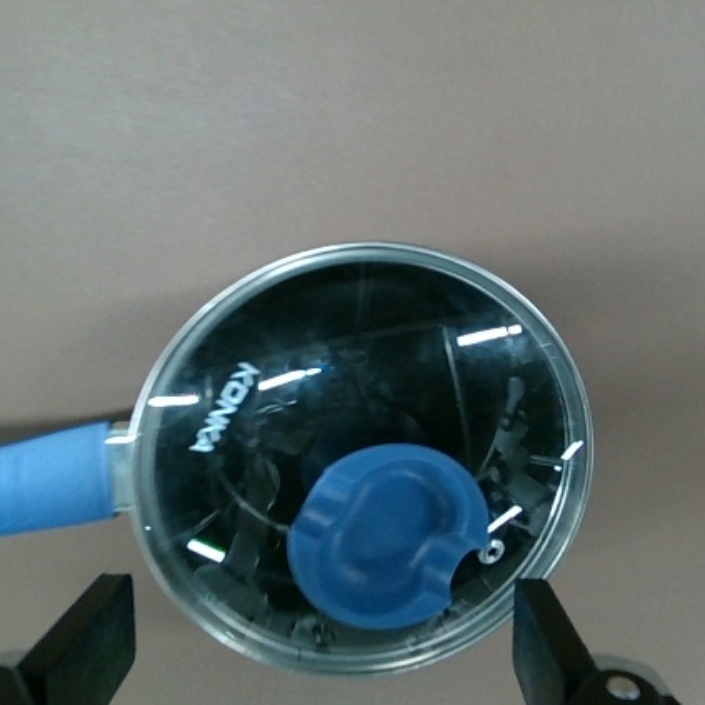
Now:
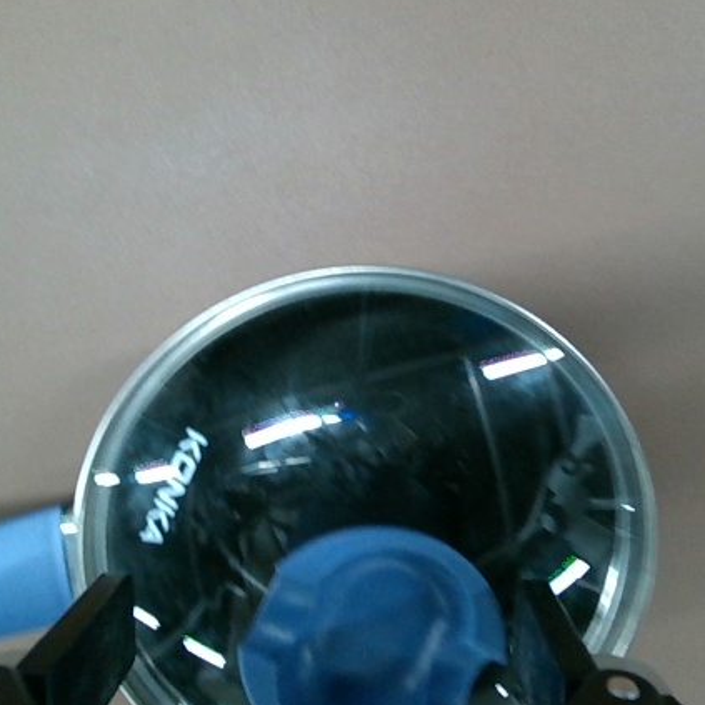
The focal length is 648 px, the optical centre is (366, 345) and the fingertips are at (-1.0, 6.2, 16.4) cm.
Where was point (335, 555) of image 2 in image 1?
[366, 463]
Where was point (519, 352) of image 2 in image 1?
[498, 323]
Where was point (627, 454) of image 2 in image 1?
[579, 411]
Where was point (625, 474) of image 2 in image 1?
[575, 427]
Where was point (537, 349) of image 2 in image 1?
[518, 321]
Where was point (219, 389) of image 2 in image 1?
[268, 330]
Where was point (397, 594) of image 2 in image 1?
[408, 495]
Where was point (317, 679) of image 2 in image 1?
[343, 556]
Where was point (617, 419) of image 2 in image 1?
[575, 382]
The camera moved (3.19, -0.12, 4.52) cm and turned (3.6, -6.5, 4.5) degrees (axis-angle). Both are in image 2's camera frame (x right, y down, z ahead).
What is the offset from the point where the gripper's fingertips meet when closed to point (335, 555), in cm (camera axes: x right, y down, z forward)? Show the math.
In image 1: (366, 463)
Lens distortion: small
Without the rotation = (366, 463) rotated by (-3.6, 6.5, -4.5) degrees = (451, 503)
Shift in x = 451 − 335 = 116 px
Pixels from centre = 451 − 366 = 85 px
Depth = (focal length × move right − pixels from centre × move ahead) ÷ shift = (648 × 3.19 − 85 × 4.52) ÷ 116 = (2067.12 − 384.2) ÷ 116 = 1682.92 ÷ 116 = 14.5 cm
Right of the camera = (x − centre x) × depth ÷ focal length = (335 − 366) × 14.5 ÷ 648 = -0.7 cm
Down from the camera = (y − centre y) × depth ÷ focal length = (555 − 345) × 14.5 ÷ 648 = 4.7 cm
From the fingertips = (right, down, depth) − fingertips = (-0.7, 4.7, 14.5) − (-1.0, 6.2, 16.4) = (0.3, -1.5, -1.9) cm
Is that point where the fingertips would close? maybe
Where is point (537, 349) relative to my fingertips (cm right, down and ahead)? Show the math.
In image 1: (518, 321)
Lens distortion: small
Without the rotation = (518, 321) rotated by (-3.6, 6.5, -4.5) degrees = (597, 346)
Shift in x = 597 − 537 = 60 px
Pixels from centre = 597 − 366 = 231 px
Depth = (focal length × move right − pixels from centre × move ahead) ÷ shift = (648 × 3.19 − 231 × 4.52) ÷ 60 = (2067.12 − 1044.12) ÷ 60 = 1023 ÷ 60 = 17.1 cm
Right of the camera = (x − centre x) × depth ÷ focal length = (537 − 366) × 17.1 ÷ 648 = 4.5 cm
Down from the camera = (y − centre y) × depth ÷ focal length = (349 − 345) × 17.1 ÷ 648 = 0.1 cm
From the fingertips = (right, down, depth) − fingertips = (4.5, 0.1, 17.1) − (-1.0, 6.2, 16.4) = (5.5, -6.1, 0.7) cm
Is that point where the fingertips would close? no
